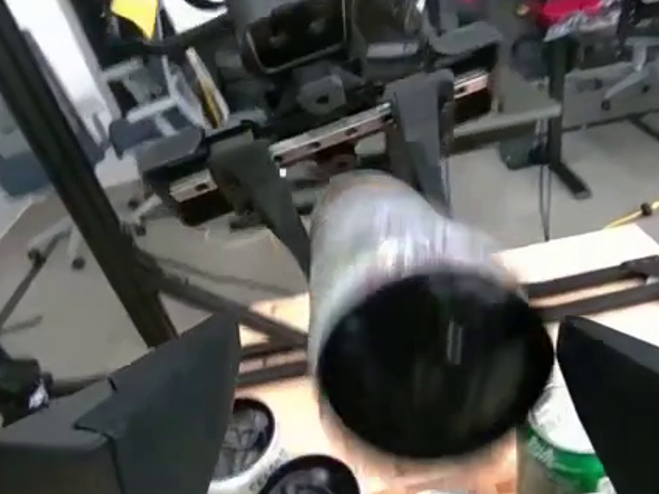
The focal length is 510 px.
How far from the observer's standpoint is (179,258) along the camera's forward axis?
2642 mm

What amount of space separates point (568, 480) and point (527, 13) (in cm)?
261.8

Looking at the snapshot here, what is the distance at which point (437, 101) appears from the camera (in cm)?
22.5

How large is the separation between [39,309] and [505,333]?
287.9 centimetres

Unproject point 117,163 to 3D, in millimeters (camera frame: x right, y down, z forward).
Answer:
(-1182, -467, 2898)

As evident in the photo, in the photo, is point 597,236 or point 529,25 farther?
point 529,25

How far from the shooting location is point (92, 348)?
2.235m

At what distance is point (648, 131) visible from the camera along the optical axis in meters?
2.780

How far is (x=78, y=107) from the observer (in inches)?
116.05

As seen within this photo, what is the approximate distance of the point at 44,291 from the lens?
2.695 meters

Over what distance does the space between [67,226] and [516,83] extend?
2.852 metres

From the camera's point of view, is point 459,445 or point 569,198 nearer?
point 459,445

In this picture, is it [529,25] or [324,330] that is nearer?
[324,330]

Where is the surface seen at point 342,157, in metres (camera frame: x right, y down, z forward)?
(0.007, -0.045, 0.254)

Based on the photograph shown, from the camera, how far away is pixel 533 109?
98.6 cm

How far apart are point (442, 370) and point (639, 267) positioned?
0.778 metres

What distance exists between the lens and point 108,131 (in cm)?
285.2

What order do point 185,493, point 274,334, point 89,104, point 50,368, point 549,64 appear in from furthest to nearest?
point 89,104, point 549,64, point 50,368, point 274,334, point 185,493

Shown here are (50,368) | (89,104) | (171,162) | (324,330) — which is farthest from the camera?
(89,104)

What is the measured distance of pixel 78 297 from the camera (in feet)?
8.478

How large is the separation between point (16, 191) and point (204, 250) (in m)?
1.010

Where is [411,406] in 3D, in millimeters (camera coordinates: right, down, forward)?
(19, 36, 113)
